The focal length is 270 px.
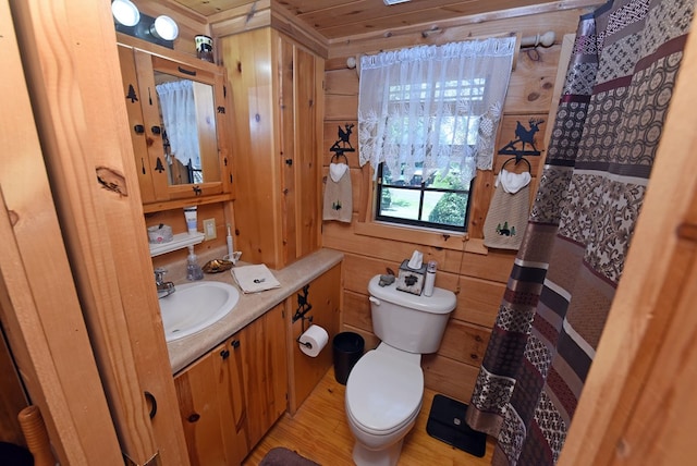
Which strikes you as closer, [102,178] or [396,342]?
[102,178]

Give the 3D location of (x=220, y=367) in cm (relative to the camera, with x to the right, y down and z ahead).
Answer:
(-49, 52, 104)

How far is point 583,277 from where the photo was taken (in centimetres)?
64

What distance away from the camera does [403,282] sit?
150 centimetres

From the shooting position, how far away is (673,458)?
24 cm

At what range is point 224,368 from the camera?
3.49ft

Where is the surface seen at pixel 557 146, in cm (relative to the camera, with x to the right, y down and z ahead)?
(75, -31, 97)

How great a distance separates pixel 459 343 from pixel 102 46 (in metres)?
1.84

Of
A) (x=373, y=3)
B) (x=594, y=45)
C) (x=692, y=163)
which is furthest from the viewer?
(x=373, y=3)

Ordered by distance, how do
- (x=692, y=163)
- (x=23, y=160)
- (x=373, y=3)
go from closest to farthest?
1. (x=692, y=163)
2. (x=23, y=160)
3. (x=373, y=3)

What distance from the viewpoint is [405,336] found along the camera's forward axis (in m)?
1.50

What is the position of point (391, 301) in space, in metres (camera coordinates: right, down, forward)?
(0.23, 0.37, 1.48)

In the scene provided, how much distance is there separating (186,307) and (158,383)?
2.94 ft

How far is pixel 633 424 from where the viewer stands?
26cm

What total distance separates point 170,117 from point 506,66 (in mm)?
1525

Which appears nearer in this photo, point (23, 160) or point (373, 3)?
point (23, 160)

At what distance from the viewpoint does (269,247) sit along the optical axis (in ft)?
5.08

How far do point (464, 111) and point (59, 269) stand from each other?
4.82 ft

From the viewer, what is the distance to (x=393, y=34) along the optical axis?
4.70ft

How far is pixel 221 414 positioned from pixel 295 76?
5.27 ft

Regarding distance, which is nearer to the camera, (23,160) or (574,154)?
(23,160)

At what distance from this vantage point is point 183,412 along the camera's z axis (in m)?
0.93

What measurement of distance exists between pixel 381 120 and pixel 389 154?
187mm
